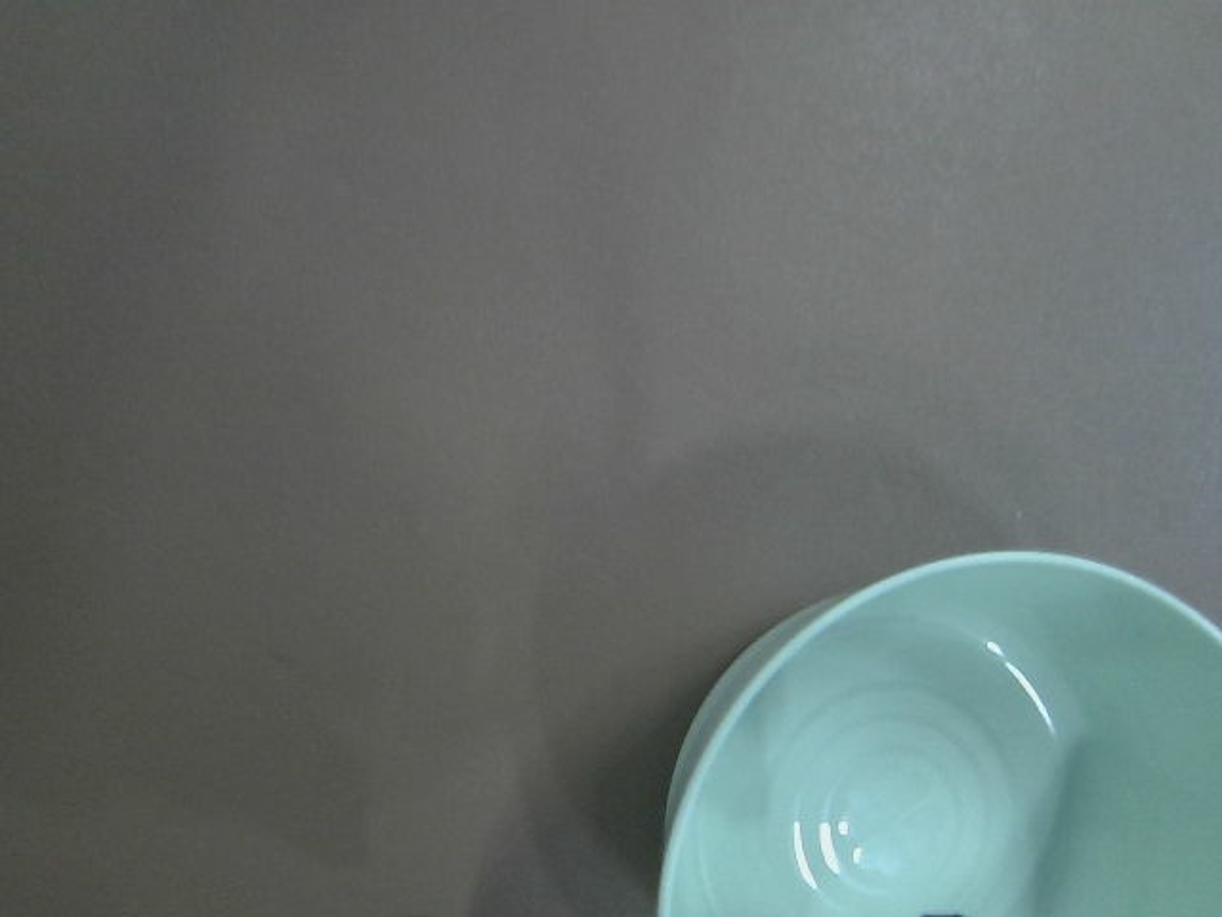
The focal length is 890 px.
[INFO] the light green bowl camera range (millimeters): 186
